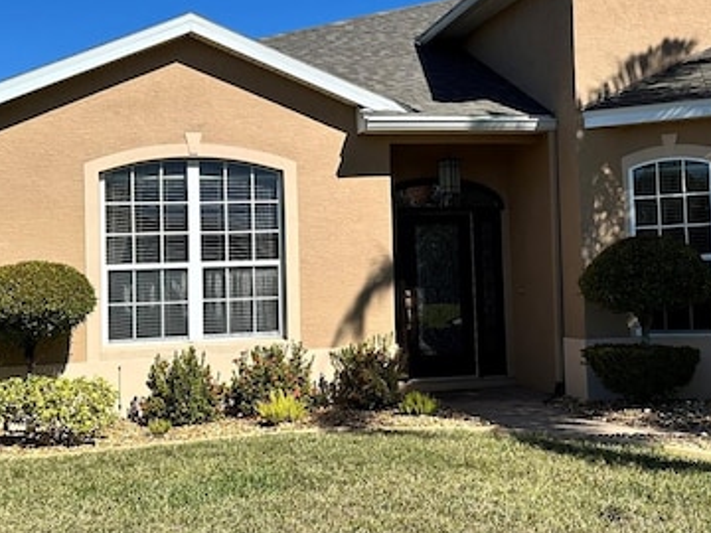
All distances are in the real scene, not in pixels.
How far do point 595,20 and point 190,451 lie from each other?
7556 mm

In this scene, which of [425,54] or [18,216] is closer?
[18,216]

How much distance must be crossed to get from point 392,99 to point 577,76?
8.62 feet

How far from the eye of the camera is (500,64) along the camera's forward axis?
47.8 feet

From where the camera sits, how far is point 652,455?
337 inches

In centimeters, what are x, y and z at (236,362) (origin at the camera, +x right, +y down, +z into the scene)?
(-151, 122, 1202)

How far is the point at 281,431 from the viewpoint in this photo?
10.8m

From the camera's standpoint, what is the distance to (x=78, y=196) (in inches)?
466

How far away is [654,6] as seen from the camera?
12.2 meters

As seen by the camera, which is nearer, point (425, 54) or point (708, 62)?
point (708, 62)

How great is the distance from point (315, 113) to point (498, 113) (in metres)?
2.56

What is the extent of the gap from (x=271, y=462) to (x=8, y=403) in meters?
3.36

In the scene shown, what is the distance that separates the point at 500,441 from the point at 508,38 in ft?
24.0

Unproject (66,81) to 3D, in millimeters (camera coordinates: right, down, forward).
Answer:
(-3629, -2346, 11781)

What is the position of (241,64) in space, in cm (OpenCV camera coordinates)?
(-151, -272, 1224)

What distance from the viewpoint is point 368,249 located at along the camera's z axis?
40.7ft

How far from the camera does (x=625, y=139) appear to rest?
11909 millimetres

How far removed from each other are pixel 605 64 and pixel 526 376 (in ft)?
16.2

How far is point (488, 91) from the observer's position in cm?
1361

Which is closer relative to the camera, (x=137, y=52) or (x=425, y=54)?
(x=137, y=52)

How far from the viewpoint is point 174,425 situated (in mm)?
11367
